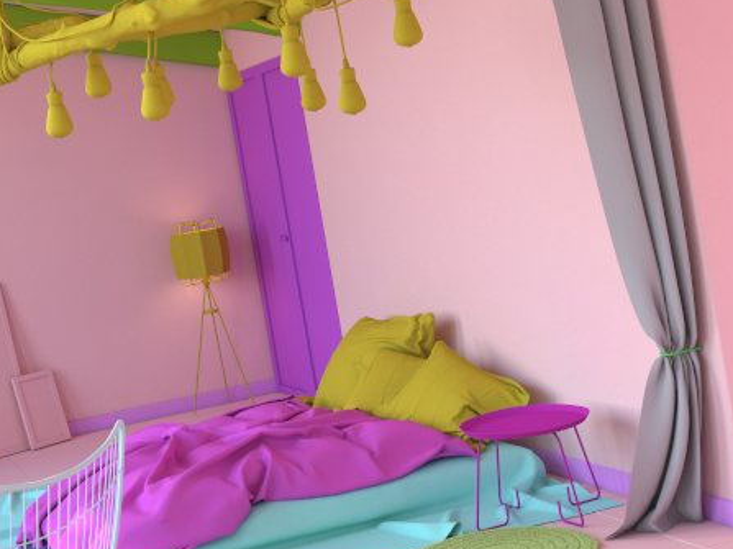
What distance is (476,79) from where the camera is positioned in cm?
767

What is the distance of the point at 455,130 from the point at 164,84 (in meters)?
2.67

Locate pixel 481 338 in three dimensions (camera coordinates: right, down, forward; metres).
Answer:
(0.62, 0.35, 8.22)

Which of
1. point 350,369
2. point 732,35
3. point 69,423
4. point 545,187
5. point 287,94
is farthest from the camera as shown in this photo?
point 69,423

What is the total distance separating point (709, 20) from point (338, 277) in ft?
14.4

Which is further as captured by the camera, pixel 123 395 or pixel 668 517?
pixel 123 395

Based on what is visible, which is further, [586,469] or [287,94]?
[287,94]

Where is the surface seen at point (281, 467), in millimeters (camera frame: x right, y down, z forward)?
(-417, 933, 7122)

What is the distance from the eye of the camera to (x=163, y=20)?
487 cm

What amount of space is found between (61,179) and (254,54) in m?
1.81

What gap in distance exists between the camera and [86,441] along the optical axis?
10861 millimetres

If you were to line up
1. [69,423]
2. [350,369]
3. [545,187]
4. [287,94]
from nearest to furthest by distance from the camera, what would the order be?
[545,187]
[350,369]
[287,94]
[69,423]

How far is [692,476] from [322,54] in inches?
168

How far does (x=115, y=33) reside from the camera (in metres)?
5.00

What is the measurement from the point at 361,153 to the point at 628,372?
296 cm

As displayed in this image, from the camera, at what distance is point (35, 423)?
1086 cm

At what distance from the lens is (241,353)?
11.7 metres

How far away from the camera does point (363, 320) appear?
29.9 ft

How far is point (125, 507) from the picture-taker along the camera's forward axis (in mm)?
7031

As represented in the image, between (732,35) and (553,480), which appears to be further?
(553,480)

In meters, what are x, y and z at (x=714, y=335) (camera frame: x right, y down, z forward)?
(1.41, 0.24, 6.21)

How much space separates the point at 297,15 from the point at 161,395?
249 inches

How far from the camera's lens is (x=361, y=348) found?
8.63 m
